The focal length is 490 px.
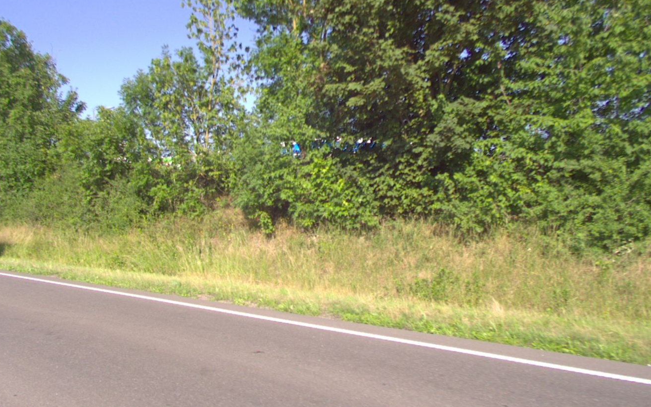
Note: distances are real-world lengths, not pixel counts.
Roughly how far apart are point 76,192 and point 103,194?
76.5 inches

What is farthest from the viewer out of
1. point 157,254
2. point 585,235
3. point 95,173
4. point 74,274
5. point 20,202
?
point 20,202

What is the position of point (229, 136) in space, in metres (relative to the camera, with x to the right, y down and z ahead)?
(-3.69, -2.50, 18.68)

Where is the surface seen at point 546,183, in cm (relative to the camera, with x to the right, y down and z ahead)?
(400, -36, 964)

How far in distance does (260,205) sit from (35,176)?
1438 cm

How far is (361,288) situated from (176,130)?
1123 cm

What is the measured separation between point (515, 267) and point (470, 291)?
1.08 m

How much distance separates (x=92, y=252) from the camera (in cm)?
1591

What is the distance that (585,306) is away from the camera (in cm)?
780

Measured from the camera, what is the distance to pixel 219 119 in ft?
53.8

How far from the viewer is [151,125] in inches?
653

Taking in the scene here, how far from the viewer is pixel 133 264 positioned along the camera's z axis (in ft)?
43.2

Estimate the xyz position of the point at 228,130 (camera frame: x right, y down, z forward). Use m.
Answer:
(-3.13, -2.27, 15.58)

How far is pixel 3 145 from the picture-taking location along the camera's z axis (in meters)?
22.5

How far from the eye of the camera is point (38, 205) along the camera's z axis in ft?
68.3

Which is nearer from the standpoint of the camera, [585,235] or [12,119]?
[585,235]

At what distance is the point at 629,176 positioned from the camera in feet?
29.6

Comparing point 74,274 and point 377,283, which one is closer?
point 377,283

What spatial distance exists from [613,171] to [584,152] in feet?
2.32

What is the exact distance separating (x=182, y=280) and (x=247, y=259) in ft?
6.15

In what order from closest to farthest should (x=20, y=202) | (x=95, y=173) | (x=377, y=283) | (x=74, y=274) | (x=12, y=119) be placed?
1. (x=377, y=283)
2. (x=74, y=274)
3. (x=95, y=173)
4. (x=20, y=202)
5. (x=12, y=119)

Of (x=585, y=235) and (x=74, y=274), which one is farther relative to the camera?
(x=74, y=274)

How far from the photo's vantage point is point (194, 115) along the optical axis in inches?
704
